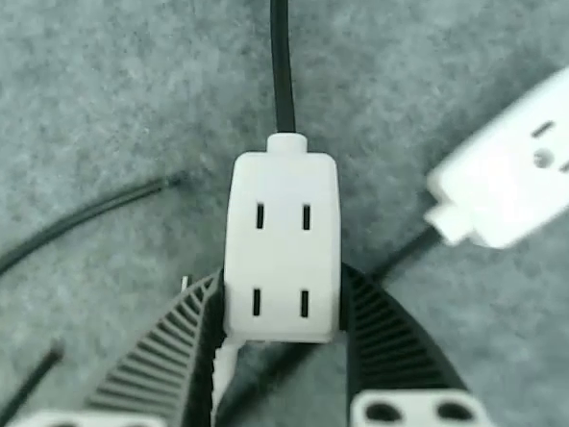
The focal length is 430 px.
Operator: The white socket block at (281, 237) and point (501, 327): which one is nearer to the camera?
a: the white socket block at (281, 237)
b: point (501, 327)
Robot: a
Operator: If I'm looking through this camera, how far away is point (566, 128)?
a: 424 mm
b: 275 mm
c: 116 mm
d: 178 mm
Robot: c
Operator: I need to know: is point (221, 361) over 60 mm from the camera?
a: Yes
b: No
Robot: a
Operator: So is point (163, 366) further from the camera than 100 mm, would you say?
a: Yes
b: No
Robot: b
